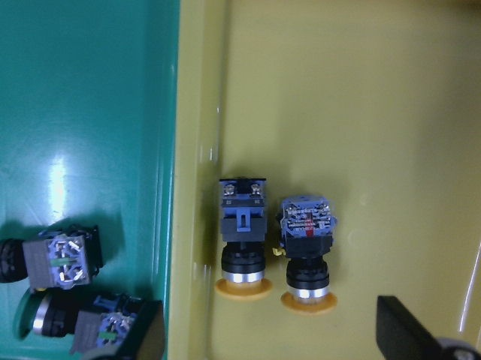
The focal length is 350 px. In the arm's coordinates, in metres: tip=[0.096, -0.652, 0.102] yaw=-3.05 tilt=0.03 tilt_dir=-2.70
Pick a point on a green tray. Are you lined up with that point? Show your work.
Green tray: pixel (89, 67)
Spot straight below the gripper: (258, 263)
Error right in the picture ≈ -0.108 m
Error up in the picture ≈ 0.126 m
Picture right, in the arm's axes = (cos(yaw), sin(yaw)) = (cos(-3.05), sin(-3.05)) = (-0.996, -0.091)
Picture up, in the arm's axes = (-sin(yaw), cos(yaw)) = (0.091, -0.996)
Move = error right · picture right + error up · picture up = -0.108 · (-0.996, -0.091) + 0.126 · (0.091, -0.996) = (0.119, -0.116) m
Goal = tip + move = (0.096, -0.652) + (0.119, -0.116) = (0.215, -0.768) m
Length of the move = √(0.119² + (-0.116)²) = 0.166 m
Lined up (within 0.02 m)? 0.166 ≥ 0.02, so no
